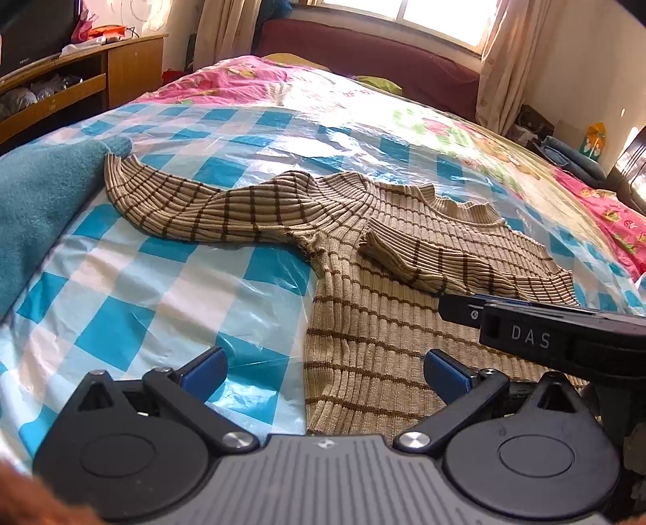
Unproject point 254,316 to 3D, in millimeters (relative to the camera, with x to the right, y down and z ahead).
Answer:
(-54, 27, 224)

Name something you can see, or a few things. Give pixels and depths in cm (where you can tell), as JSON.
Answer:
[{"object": "rolled teal garment", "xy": [40, 202]}, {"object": "blue-and-white checked plastic sheet", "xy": [133, 291], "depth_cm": 21.4}]

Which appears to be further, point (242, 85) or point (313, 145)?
point (242, 85)

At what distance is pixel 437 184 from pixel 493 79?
5.878ft

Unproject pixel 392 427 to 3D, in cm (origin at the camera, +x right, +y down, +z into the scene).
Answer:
(4.6, 10.2, 18.7)

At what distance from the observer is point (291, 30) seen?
1.563 m

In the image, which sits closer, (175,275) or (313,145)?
(175,275)

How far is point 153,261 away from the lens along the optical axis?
23.8 centimetres

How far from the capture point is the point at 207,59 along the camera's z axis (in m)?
1.606

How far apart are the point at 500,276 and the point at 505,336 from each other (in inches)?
8.09

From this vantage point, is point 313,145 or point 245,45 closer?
point 313,145

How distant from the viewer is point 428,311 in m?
0.264

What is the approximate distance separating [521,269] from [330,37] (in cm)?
206.9

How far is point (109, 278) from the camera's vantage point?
0.216 meters

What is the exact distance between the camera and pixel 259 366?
202 mm

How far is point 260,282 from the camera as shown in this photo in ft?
0.808

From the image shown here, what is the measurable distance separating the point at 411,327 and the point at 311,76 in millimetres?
956

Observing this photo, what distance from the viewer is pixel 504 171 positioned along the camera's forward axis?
0.639 metres
